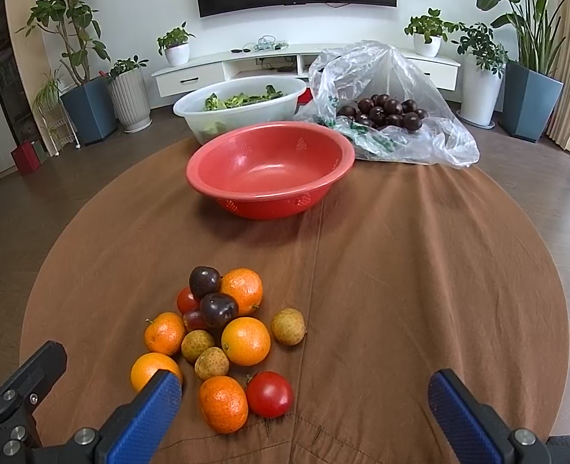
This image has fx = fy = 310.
- For the log: distance between the empty red bowl at x=270, y=173 and the brown tablecloth at x=402, y=288, in cm? Roughly is fine. Digits only.
= 24
- For the log: distance between pixel x=456, y=61 and pixel x=103, y=273, in cm? Roughly is fine. Digits only.
= 229
- For the log: distance between pixel x=492, y=448 and pixel x=377, y=238, in cm? Roughly is fine. Digits only.
= 26
- For the log: distance between pixel x=497, y=254 and pixel x=538, y=408, in cm? Roughly is fine. Digits only.
= 18
- Please tell me the depth of the empty red bowl at x=270, y=173 as seen from the camera. Answer in cm. Roughly is fine. Digits only.
= 42
